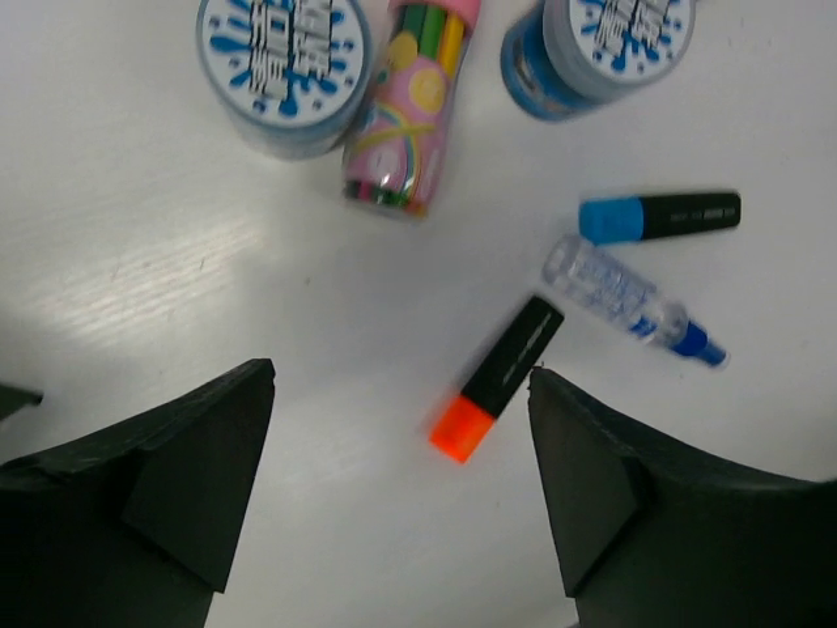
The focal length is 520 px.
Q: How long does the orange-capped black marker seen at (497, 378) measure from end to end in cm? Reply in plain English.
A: Lengthwise, the orange-capped black marker seen at (497, 378) comes in at around 10.2 cm.
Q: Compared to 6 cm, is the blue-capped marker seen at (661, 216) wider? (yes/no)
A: no
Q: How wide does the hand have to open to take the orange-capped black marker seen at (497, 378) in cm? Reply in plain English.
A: The width across the orange-capped black marker seen at (497, 378) works out to 2.4 cm.
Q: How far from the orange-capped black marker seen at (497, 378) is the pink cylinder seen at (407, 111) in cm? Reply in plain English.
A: The actual distance between the pink cylinder and the orange-capped black marker seen at (497, 378) is close to 14.7 cm.
